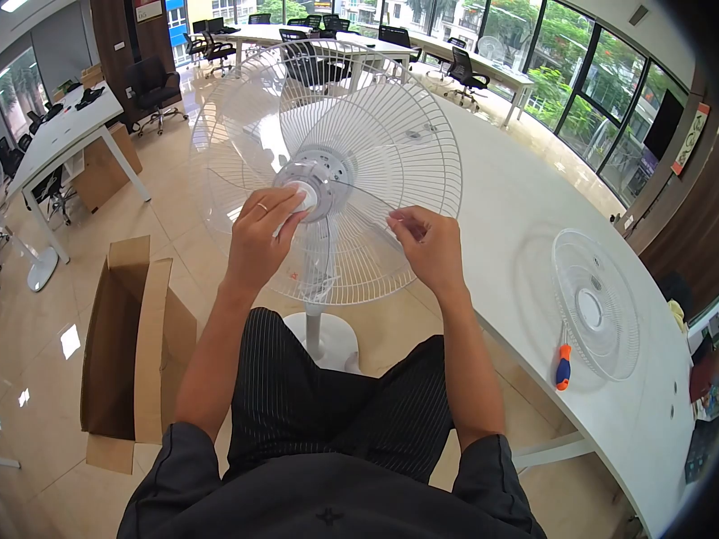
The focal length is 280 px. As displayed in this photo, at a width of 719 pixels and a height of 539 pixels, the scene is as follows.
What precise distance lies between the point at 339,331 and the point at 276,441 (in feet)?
2.582

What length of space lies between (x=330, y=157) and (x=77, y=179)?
270.2 cm

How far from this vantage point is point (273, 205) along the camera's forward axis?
11.86 inches

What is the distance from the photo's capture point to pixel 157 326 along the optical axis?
0.643 metres

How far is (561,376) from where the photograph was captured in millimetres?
442

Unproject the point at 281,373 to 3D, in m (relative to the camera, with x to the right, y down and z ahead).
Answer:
(-0.174, 0.238, 0.581)

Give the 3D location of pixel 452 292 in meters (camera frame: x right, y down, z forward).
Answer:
(0.114, 0.028, 0.325)

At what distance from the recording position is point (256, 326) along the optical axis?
648mm

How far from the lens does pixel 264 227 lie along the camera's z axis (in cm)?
28.4

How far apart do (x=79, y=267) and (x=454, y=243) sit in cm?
241.7

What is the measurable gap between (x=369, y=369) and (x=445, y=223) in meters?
1.043

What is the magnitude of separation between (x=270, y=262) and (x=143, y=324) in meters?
0.660

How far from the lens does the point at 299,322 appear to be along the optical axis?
1.104 m

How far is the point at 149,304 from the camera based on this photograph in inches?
26.36

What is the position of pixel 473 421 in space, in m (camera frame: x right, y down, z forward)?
(0.163, 0.206, 0.317)

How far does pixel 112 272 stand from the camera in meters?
0.759

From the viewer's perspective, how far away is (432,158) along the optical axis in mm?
372
